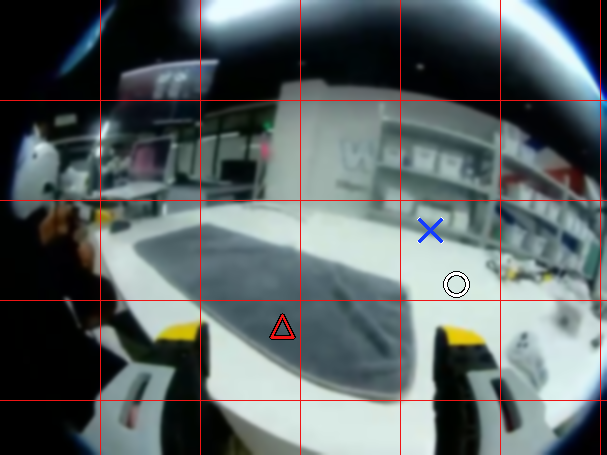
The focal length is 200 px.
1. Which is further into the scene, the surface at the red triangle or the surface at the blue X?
The surface at the blue X.
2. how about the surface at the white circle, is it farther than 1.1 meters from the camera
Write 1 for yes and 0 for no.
0
